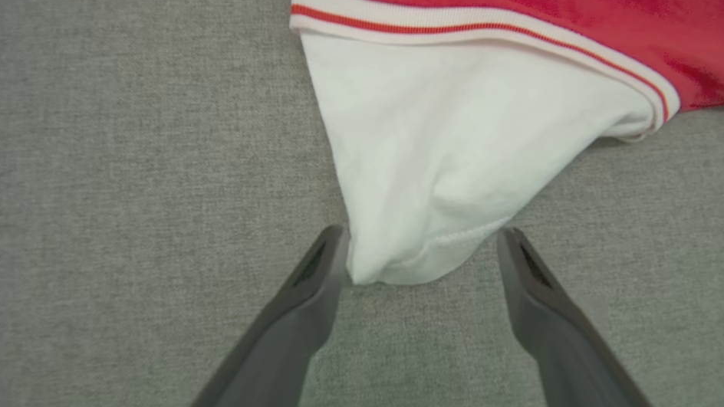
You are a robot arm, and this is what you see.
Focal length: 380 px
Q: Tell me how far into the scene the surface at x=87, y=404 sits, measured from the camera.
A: About 12.5 centimetres from the camera.
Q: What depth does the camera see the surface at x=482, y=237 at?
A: Close to 12.7 centimetres.
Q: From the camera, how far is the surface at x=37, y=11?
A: 16.0 centimetres from the camera.
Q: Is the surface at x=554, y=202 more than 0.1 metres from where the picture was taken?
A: Yes.
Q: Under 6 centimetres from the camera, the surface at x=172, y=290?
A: No.
